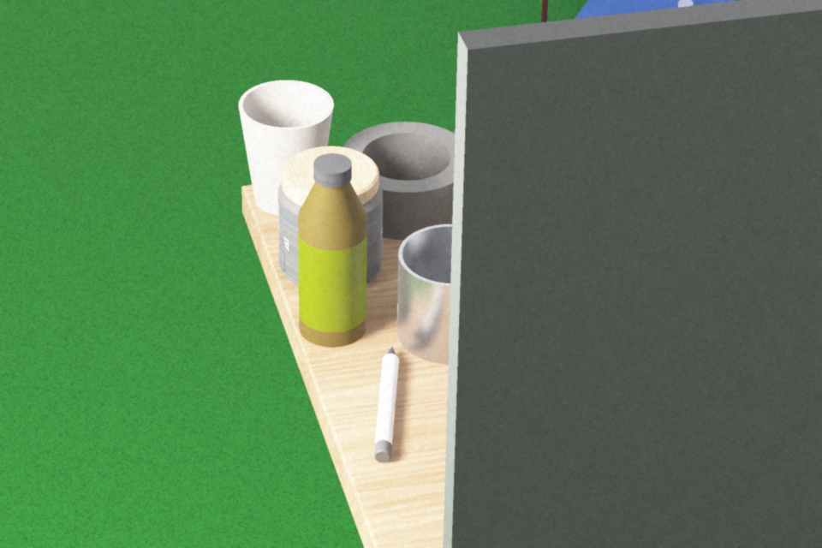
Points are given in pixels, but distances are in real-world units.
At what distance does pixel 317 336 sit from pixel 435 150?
25.6cm

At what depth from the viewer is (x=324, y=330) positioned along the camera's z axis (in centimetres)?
220.4

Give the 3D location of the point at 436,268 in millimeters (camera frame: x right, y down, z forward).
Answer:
(20, -4, 2243)

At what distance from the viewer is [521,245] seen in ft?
5.229

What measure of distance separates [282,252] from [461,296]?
68.3 cm

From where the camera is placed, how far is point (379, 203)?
225.1 cm

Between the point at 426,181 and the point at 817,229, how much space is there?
0.724 meters

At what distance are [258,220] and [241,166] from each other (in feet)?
4.064

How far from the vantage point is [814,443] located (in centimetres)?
173.7

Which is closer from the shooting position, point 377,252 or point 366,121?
point 377,252

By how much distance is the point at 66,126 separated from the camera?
3667 millimetres

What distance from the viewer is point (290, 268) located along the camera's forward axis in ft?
7.448

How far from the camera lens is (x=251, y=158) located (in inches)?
92.36

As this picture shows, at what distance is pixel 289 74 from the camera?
12.418 ft

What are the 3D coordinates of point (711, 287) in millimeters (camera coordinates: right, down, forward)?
(178, 8, 1646)

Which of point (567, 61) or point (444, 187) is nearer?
point (567, 61)

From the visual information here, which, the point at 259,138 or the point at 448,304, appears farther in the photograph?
the point at 259,138

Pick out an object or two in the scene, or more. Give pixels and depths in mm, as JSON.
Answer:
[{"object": "cup", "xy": [281, 131], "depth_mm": 2305}, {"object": "marker", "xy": [386, 407], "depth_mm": 2129}]
